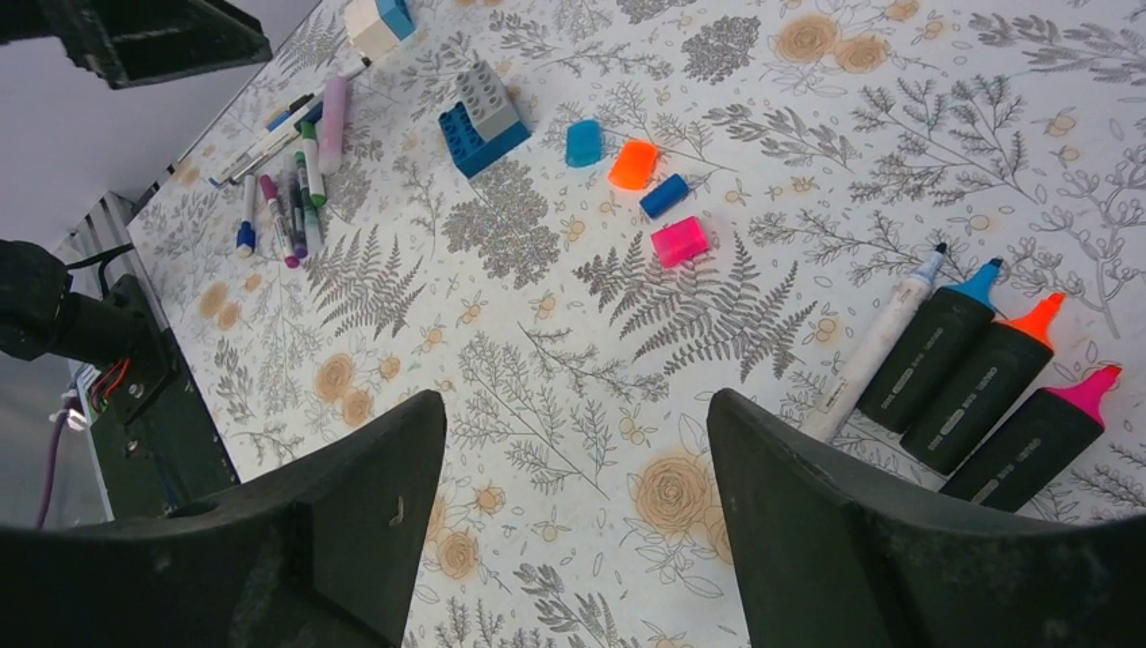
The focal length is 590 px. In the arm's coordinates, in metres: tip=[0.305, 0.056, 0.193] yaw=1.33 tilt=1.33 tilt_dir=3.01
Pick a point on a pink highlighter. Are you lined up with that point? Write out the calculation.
Pink highlighter: at (1056, 424)
Spot straight below the gripper: (727, 503)
Offset right in the image ≈ 0.145 m
Offset up in the image ≈ 0.021 m
Image right, in the arm's axes = (cos(yaw), sin(yaw)) = (cos(1.33), sin(1.33)) = (0.238, 0.971)
Image up, in the arm's axes = (-sin(yaw), cos(yaw)) = (-0.971, 0.238)
Move = offset right × image right + offset up × image up = 0.145 × (0.238, 0.971) + 0.021 × (-0.971, 0.238) = (0.014, 0.146) m
Target = tip + move = (0.305, 0.056) + (0.014, 0.146) = (0.319, 0.202) m
Length of the move = √(0.014² + 0.146²) = 0.147 m
Lined up (within 0.02 m)? 0.147 ≥ 0.02, so no
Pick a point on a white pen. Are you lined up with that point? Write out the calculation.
White pen: at (837, 401)
Spot straight below the gripper: (727, 503)
Offset right in the image ≈ 0.062 m
Offset up in the image ≈ 0.043 m
Image right, in the arm's axes = (cos(yaw), sin(yaw)) = (cos(1.33), sin(1.33)) = (0.238, 0.971)
Image up, in the arm's axes = (-sin(yaw), cos(yaw)) = (-0.971, 0.238)
Move = offset right × image right + offset up × image up = 0.062 × (0.238, 0.971) + 0.043 × (-0.971, 0.238) = (-0.027, 0.070) m
Target = tip + move = (0.305, 0.056) + (-0.027, 0.070) = (0.278, 0.126) m
Length of the move = √((-0.027)² + 0.070²) = 0.075 m
Lined up (within 0.02 m)? 0.075 ≥ 0.02, so no
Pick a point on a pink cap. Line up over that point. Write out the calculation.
Pink cap: at (679, 242)
Spot straight below the gripper: (727, 503)
Offset right in the image ≈ -0.010 m
Offset up in the image ≈ 0.155 m
Image right, in the arm's axes = (cos(yaw), sin(yaw)) = (cos(1.33), sin(1.33)) = (0.238, 0.971)
Image up, in the arm's axes = (-sin(yaw), cos(yaw)) = (-0.971, 0.238)
Move = offset right × image right + offset up × image up = -0.010 × (0.238, 0.971) + 0.155 × (-0.971, 0.238) = (-0.153, 0.027) m
Target = tip + move = (0.305, 0.056) + (-0.153, 0.027) = (0.152, 0.083) m
Length of the move = √((-0.153)² + 0.027²) = 0.155 m
Lined up before moving (within 0.02 m)? 0.155 ≥ 0.02, so no
